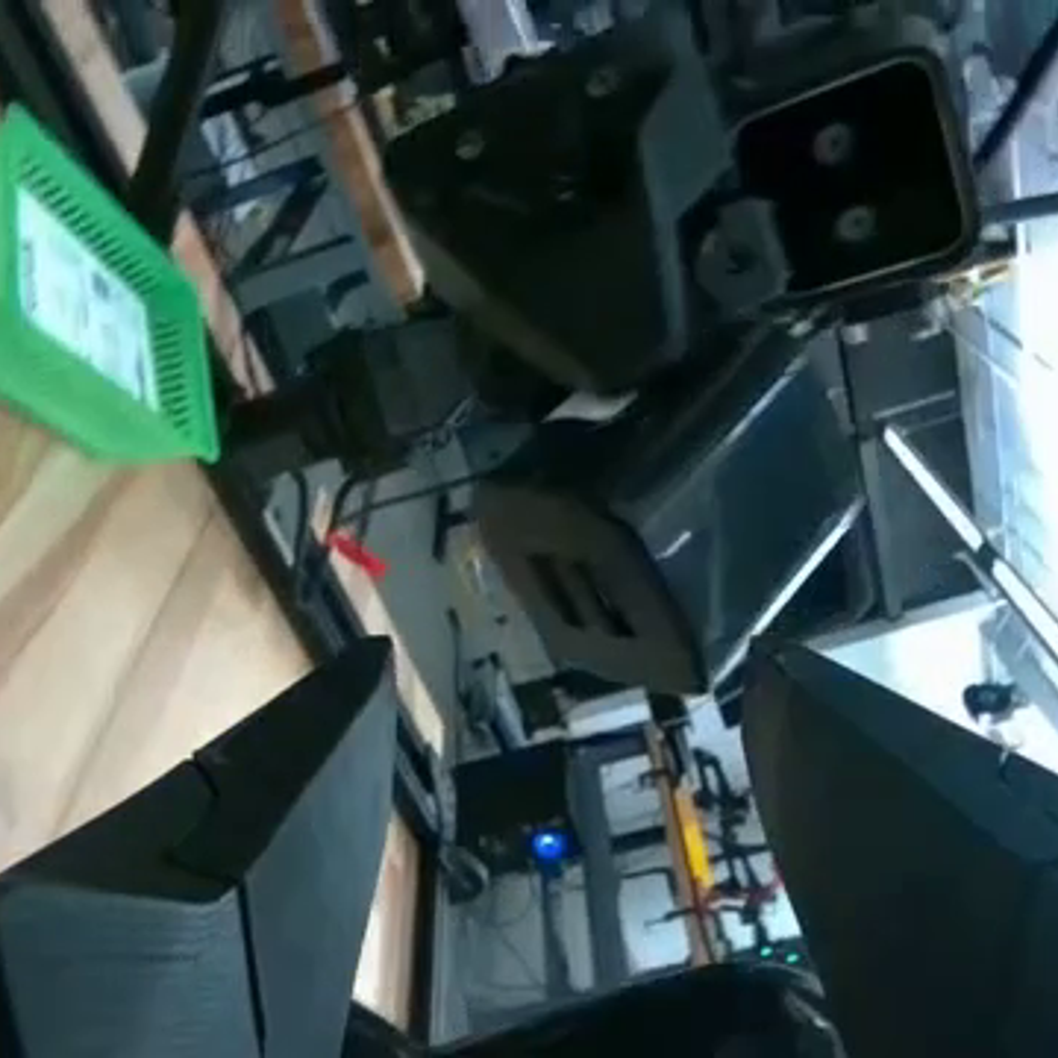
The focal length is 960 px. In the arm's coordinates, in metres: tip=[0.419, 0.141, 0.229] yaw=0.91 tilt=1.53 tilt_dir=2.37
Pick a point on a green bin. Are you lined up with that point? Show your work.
Green bin: pixel (80, 295)
Spot straight below the gripper: (591, 683)
Gap right in the image ≈ -0.033 m
Gap up in the image ≈ 0.357 m
Image right, in the arm's axes = (cos(yaw), sin(yaw)) = (cos(0.91), sin(0.91)) = (0.614, 0.790)
Image up, in the arm's axes = (-sin(yaw), cos(yaw)) = (-0.790, 0.614)
Move = gap right * image right + gap up * image up = -0.033 * (0.614, 0.790) + 0.357 * (-0.790, 0.614) = (-0.302, 0.193) m
Target = tip + move = (0.419, 0.141) + (-0.302, 0.193) = (0.117, 0.334) m
Distance to move = sqrt((-0.302)^2 + 0.193^2) = 0.358 m
Lined up (within 0.02 m)? 0.358 >= 0.02, so no
